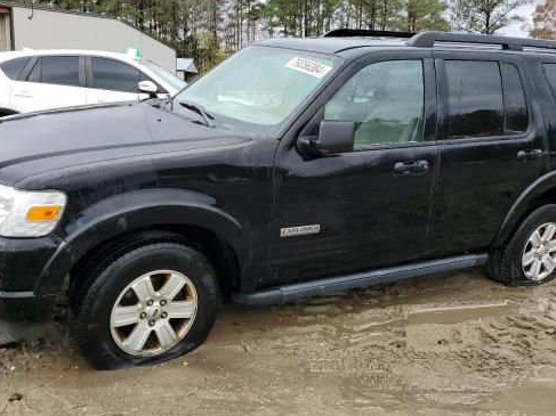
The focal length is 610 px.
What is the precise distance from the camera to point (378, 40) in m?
4.24

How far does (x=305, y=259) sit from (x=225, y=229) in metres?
0.59

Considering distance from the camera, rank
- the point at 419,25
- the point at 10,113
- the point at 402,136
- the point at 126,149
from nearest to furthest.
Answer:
the point at 126,149 → the point at 402,136 → the point at 10,113 → the point at 419,25

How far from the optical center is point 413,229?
4056 millimetres

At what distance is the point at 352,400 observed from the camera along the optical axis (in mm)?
3240

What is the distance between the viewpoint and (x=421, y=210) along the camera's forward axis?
4034 millimetres

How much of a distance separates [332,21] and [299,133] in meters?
57.8

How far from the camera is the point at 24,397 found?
3081mm

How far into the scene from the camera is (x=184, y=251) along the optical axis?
327 cm

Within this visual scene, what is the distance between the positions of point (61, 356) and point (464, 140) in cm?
287

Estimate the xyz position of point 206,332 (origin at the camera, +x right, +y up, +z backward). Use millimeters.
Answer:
(-411, -711, -3523)

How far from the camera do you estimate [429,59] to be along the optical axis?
4.04 meters

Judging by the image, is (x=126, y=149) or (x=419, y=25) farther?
(x=419, y=25)

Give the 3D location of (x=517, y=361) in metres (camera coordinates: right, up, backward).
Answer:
(1.46, -0.94, -3.76)

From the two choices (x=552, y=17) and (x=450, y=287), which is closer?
(x=450, y=287)

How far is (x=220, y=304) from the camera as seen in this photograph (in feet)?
11.8

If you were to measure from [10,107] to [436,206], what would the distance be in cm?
650

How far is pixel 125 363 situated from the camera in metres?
3.29

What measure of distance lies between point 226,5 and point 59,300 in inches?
2505

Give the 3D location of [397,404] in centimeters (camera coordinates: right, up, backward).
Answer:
(63, -103, -324)

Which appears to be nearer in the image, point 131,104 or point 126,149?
point 126,149

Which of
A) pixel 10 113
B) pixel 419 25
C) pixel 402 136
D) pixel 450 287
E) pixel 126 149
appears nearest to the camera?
pixel 126 149

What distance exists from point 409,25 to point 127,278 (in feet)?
187
